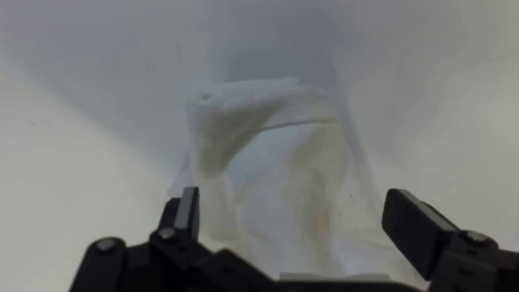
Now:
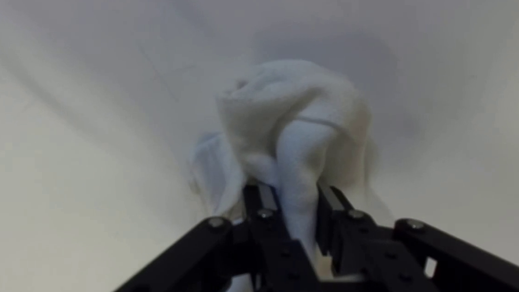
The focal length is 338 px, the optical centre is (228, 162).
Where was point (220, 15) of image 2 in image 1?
[226, 46]
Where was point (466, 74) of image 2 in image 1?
[439, 67]
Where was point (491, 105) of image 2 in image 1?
[465, 90]
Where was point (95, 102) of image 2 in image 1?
[129, 131]
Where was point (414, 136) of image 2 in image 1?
[403, 125]
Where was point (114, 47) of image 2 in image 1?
[141, 84]
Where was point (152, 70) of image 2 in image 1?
[174, 98]
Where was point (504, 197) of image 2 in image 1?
[490, 168]
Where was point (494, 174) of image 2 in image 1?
[478, 149]
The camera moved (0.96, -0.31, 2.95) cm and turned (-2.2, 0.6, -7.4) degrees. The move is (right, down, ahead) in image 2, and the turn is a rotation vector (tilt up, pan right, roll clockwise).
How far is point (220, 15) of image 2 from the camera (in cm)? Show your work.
Same point in image 1: (226, 46)
Lens distortion: small
Corrected for the turn = (226, 46) rotated by (2.2, -0.6, 7.4) degrees = (238, 32)
Parallax in x = 238 − 220 = 18 px
Pixels from centre = 238 − 228 = 10 px
Depth = (focal length × move right − pixels from centre × move ahead) / parallax = (338 × 0.96 − 10 × 2.95) / 18 = (324.48 − 29.5) / 18 = 294.98 / 18 = 16.4 cm
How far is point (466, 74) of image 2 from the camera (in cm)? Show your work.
Same point in image 1: (439, 67)
Lens distortion: small
Corrected for the turn = (439, 67) rotated by (2.2, -0.6, 7.4) degrees = (448, 82)
Parallax in x = 448 − 466 = -18 px
Pixels from centre = 448 − 228 = 220 px
Depth = (focal length × move right − pixels from centre × move ahead) / parallax = (338 × 0.96 − 220 × 2.95) / (-18) = (324.48 − 649) / (-18) = -324.52 / (-18) = 18.0 cm
